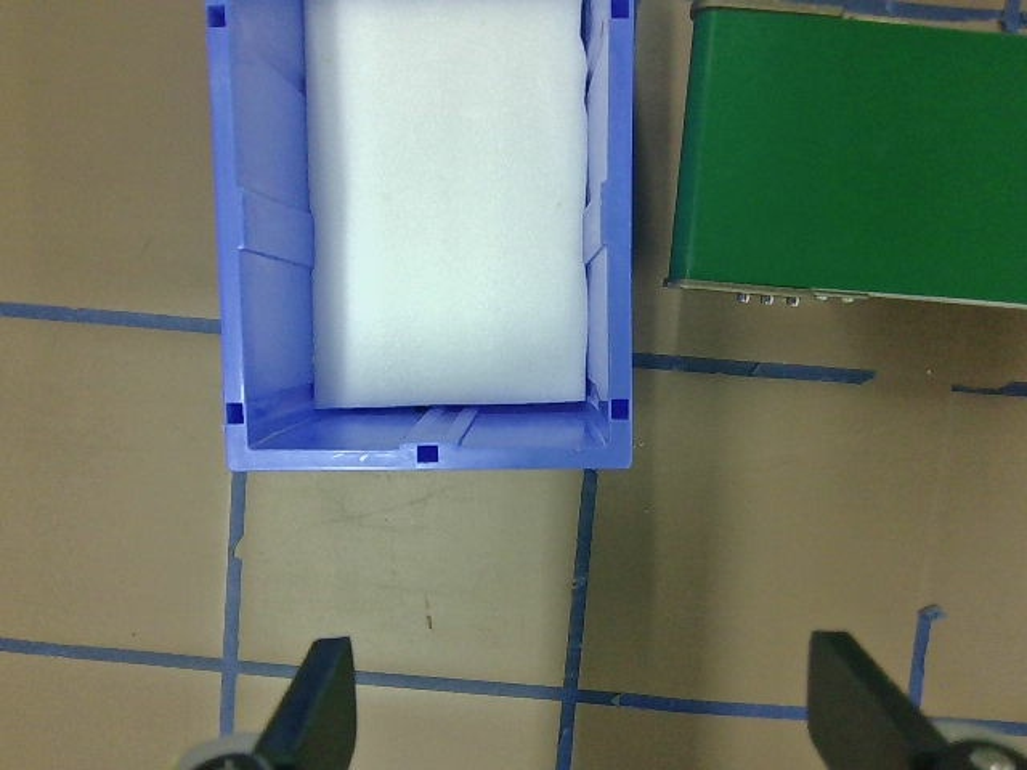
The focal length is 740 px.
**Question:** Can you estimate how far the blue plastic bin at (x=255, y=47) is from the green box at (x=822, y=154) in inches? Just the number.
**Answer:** 12.4

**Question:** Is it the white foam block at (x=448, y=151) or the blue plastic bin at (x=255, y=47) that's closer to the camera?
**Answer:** blue plastic bin

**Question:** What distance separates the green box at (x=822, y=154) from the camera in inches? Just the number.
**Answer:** 16.6

